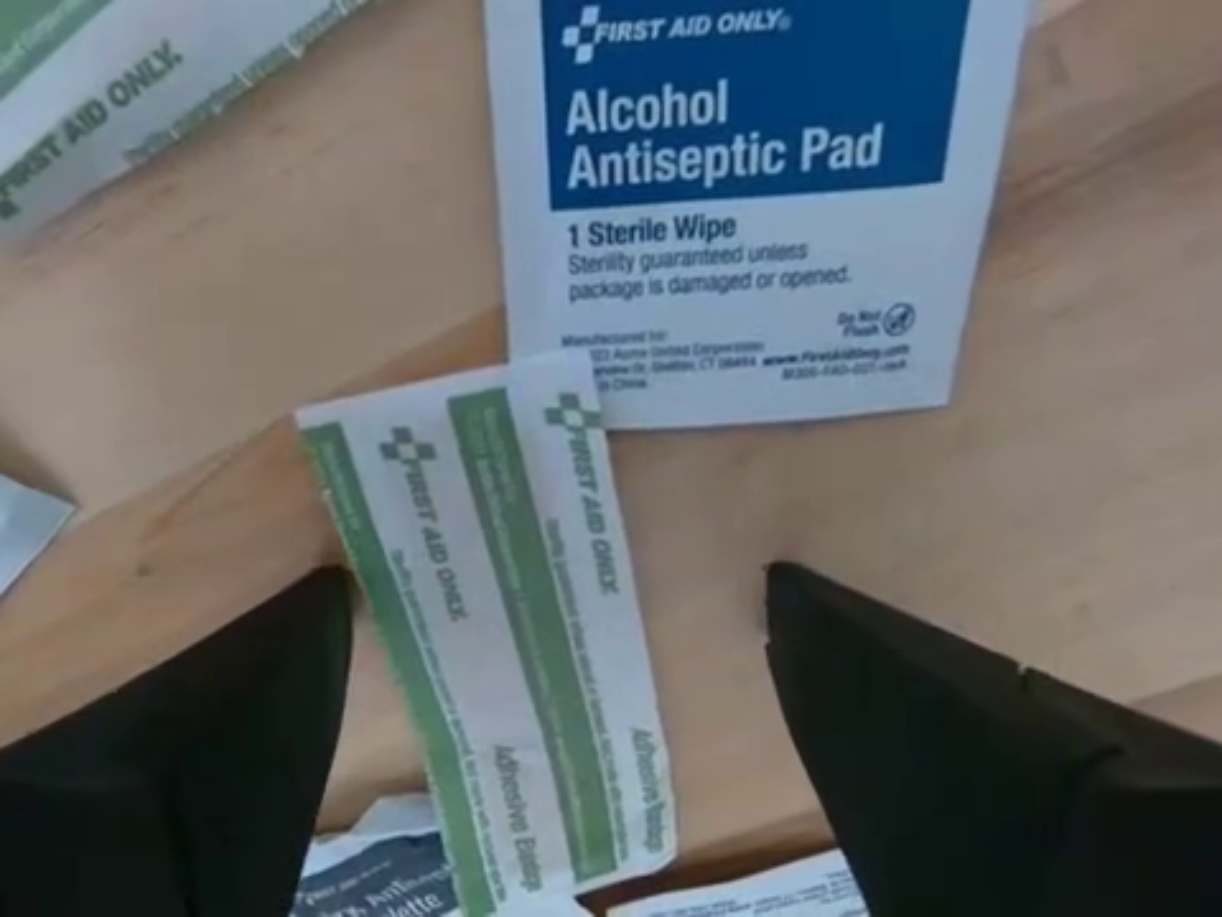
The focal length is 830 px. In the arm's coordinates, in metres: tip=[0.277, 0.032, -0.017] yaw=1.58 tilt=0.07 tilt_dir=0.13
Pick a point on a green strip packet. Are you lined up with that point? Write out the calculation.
Green strip packet: at (510, 599)
Going straight down, the gripper lands at: (566, 610)
Gap right in the picture ≈ -0.007 m
Gap up in the picture ≈ 0.003 m
Picture right, in the arm's axes = (cos(yaw), sin(yaw)) = (cos(1.58), sin(1.58)) = (-0.009, 1.000)
Picture up, in the arm's axes = (-sin(yaw), cos(yaw)) = (-1.000, -0.009)
Move = gap right × picture right + gap up × picture up = -0.007 × (-0.009, 1.000) + 0.003 × (-1.000, -0.009) = (-0.003, -0.007) m
New position = tip + move = (0.277, 0.032) + (-0.003, -0.007) = (0.274, 0.025) m
Distance to move = √((-0.003)² + (-0.007)²) = 0.008 m
Lined up (within 0.02 m)? 0.008 < 0.02, so yes
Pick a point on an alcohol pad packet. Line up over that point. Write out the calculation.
Alcohol pad packet: at (752, 189)
Going straight down, the gripper lands at: (566, 610)
Gap right in the picture ≈ 0.017 m
Gap up in the picture ≈ 0.054 m
Picture right, in the arm's axes = (cos(yaw), sin(yaw)) = (cos(1.58), sin(1.58)) = (-0.009, 1.000)
Picture up, in the arm's axes = (-sin(yaw), cos(yaw)) = (-1.000, -0.009)
Move = gap right × picture right + gap up × picture up = 0.017 × (-0.009, 1.000) + 0.054 × (-1.000, -0.009) = (-0.054, 0.017) m
New position = tip + move = (0.277, 0.032) + (-0.054, 0.017) = (0.223, 0.049) m
Distance to move = √((-0.054)² + 0.017²) = 0.057 m
Lined up before moving (within 0.02 m)? 0.057 ≥ 0.02, so no
